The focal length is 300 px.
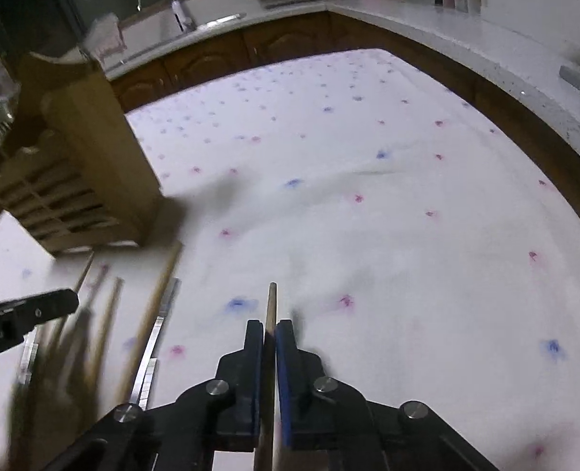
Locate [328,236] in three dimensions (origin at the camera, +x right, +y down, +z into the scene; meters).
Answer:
(0.023, 0.001, 0.179)

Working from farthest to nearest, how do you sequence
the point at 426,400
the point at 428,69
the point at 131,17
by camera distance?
1. the point at 131,17
2. the point at 428,69
3. the point at 426,400

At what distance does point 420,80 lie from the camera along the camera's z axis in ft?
1.018

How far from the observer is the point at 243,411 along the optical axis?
0.065m

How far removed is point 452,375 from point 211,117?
0.373 meters

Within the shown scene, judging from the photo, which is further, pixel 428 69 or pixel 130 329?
pixel 428 69

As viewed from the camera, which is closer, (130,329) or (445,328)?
(445,328)

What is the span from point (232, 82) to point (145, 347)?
1.446 ft

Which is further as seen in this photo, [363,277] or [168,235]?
[168,235]

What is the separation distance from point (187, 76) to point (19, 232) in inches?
40.01

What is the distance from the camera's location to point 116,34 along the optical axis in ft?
4.001

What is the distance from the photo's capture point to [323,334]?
0.138 meters

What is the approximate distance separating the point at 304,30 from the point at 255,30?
0.195m

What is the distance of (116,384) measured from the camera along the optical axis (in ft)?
0.449

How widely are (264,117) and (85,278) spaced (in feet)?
0.811

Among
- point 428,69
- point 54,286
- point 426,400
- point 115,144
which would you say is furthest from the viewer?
point 428,69

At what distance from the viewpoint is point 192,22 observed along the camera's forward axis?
4.111ft

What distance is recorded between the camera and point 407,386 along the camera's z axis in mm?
112

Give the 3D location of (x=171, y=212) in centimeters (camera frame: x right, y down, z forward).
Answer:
(-9.9, -2.0, 23.3)

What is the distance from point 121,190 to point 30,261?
193 millimetres

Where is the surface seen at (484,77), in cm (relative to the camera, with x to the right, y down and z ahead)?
(23.8, -19.3, 26.2)

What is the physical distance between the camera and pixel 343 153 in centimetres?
23.3

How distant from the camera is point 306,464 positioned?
9.8cm
